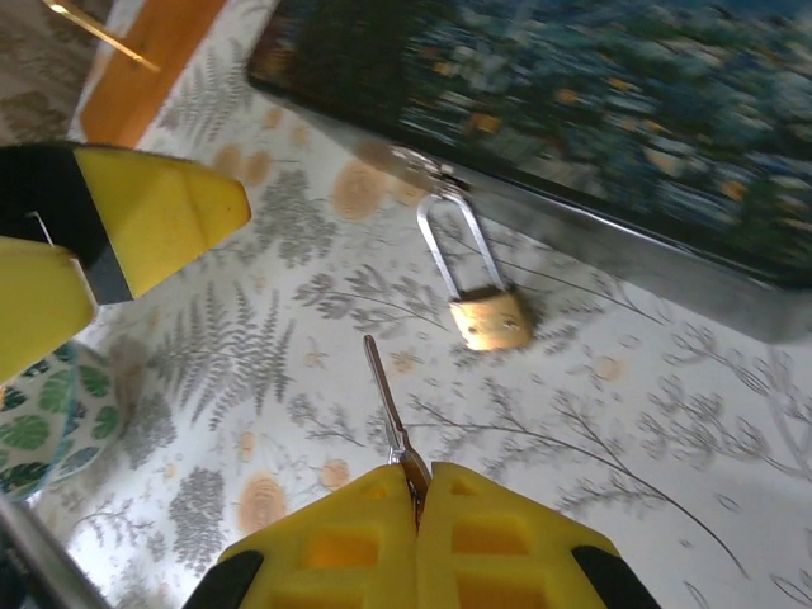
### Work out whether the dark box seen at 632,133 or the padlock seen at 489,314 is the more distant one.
The padlock.

